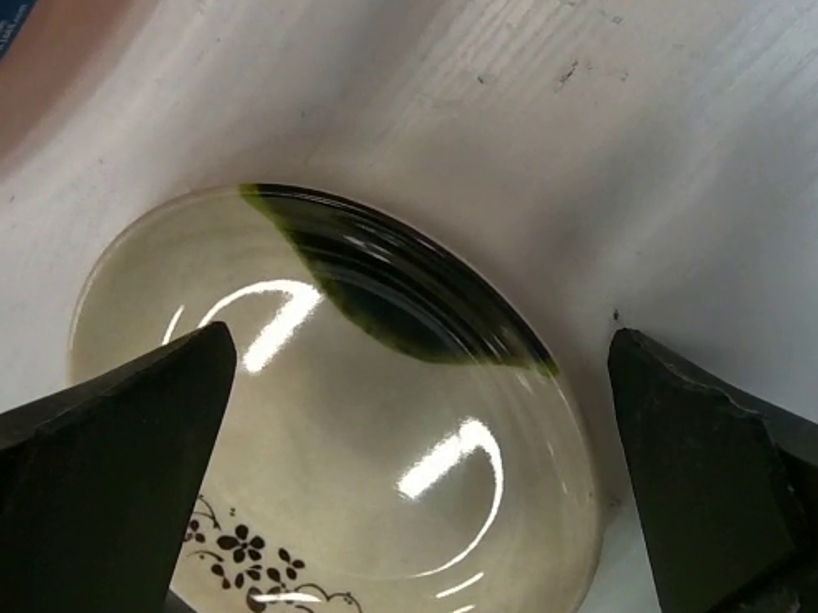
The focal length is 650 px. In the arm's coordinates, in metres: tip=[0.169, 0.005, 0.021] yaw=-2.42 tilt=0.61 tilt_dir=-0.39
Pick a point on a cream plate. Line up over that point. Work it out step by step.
Cream plate: at (398, 507)
Spot straight below the gripper: (427, 336)
Error right in the picture ≈ -0.010 m
Error up in the picture ≈ -0.057 m
Picture right, in the arm's axes = (cos(yaw), sin(yaw)) = (cos(-2.42), sin(-2.42)) = (-0.751, -0.661)
Picture up, in the arm's axes = (-sin(yaw), cos(yaw)) = (0.661, -0.751)
Move = error right · picture right + error up · picture up = -0.010 · (-0.751, -0.661) + (-0.057) · (0.661, -0.751) = (-0.030, 0.049) m
New position = tip + move = (0.169, 0.005) + (-0.030, 0.049) = (0.139, 0.054) m
Distance to move = √((-0.030)² + 0.049²) = 0.057 m
Lined up already (within 0.02 m)? 0.057 ≥ 0.02, so no
